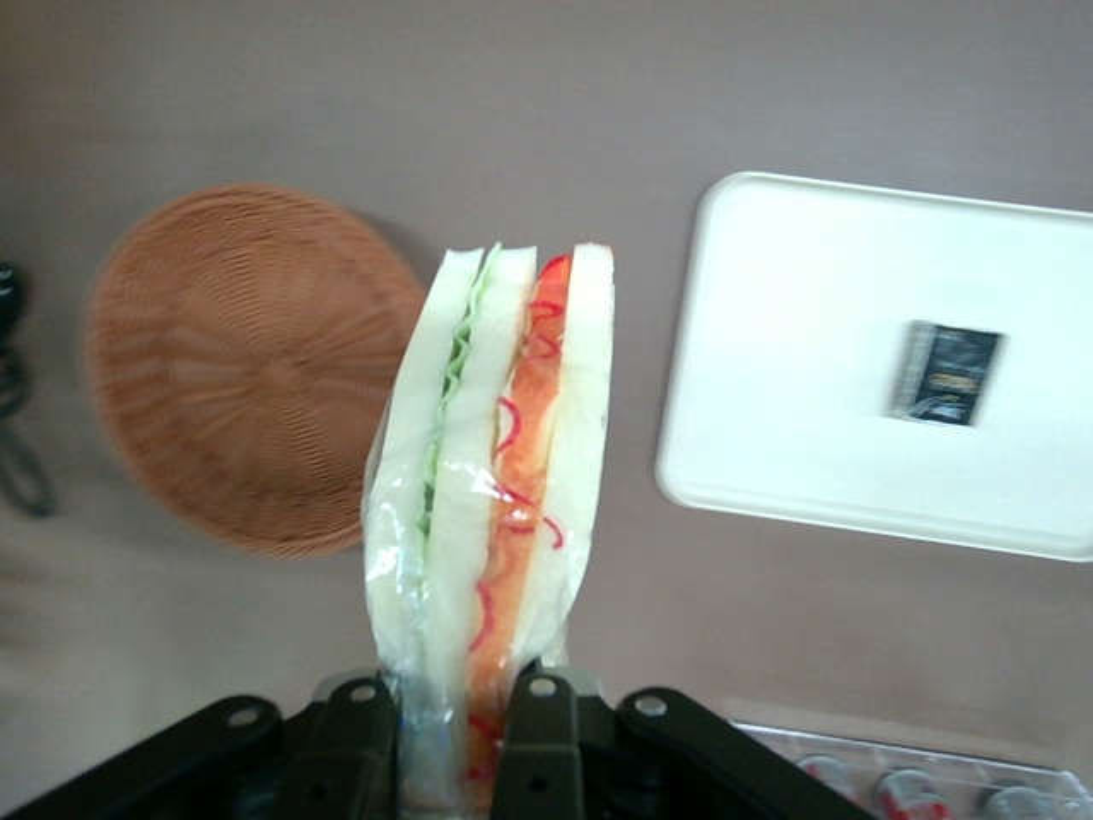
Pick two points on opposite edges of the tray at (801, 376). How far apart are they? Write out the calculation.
Physical size ~ 26.7 cm
Opposite edges: (871, 531), (913, 194)
Size in pixels = sqrt((913 - 871)**2 + (531 - 194)**2) = 340 px
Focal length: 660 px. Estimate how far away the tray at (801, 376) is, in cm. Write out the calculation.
Distance from the camera = focal length * physical size / size in pixels = 660 * 26.7 / 340 = 51.8 cm
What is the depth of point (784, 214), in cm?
49.7
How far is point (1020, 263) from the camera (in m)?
0.489
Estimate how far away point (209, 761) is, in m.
0.096
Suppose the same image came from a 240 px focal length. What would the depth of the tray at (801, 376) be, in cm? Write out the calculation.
Distance from the camera = focal length * physical size / size in pixels = 240 * 26.7 / 340 = 18.8 cm
